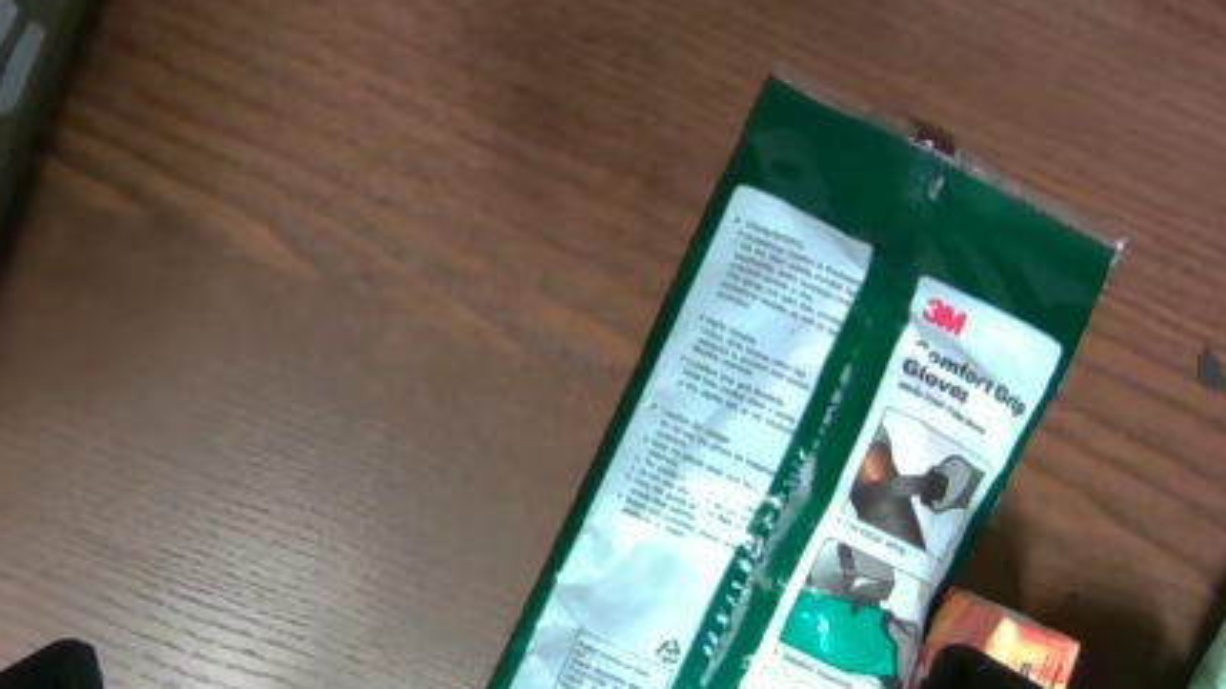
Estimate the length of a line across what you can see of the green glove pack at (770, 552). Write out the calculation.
Real size ≈ 12.1 cm
Opposite edges: (593, 471), (920, 621)
Size in the image = √((920 − 593)² + (621 − 471)²) = 360 px
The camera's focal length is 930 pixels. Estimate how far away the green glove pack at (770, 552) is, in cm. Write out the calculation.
Distance from the camera = focal length × real size / size in the image = 930 × 12.1 / 360 = 31.3 cm
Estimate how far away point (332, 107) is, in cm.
31.0
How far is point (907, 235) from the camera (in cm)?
31.6
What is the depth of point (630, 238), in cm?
31.7
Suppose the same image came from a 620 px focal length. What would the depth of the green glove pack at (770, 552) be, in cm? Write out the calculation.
Distance from the camera = focal length × real size / size in the image = 620 × 12.1 / 360 = 20.8 cm
